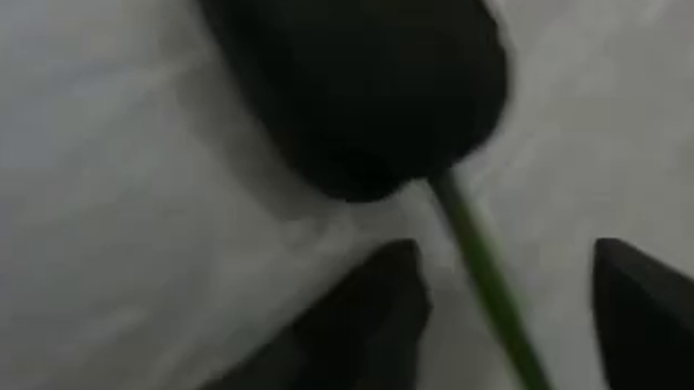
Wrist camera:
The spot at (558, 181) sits 11.7 centimetres from the camera.
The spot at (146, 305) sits 9.7 centimetres from the camera.
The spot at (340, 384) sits 6.5 centimetres from the camera.
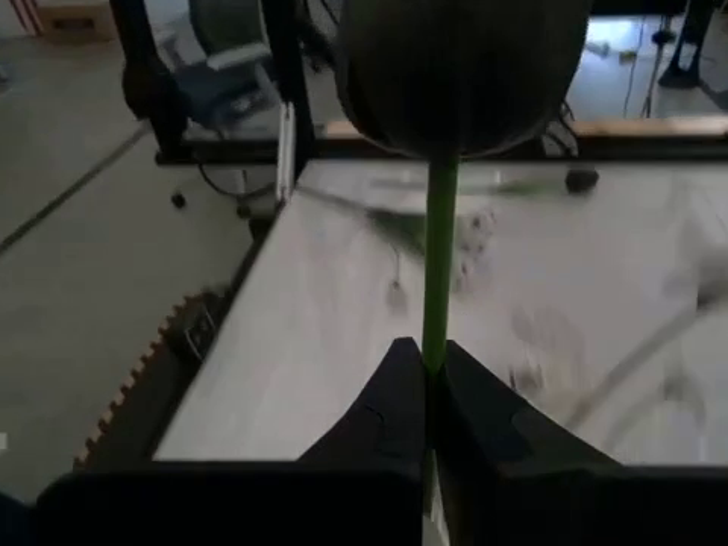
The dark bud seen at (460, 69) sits 6.8 centimetres from the camera.
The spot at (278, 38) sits 72.7 centimetres from the camera.
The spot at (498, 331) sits 51.5 centimetres from the camera.
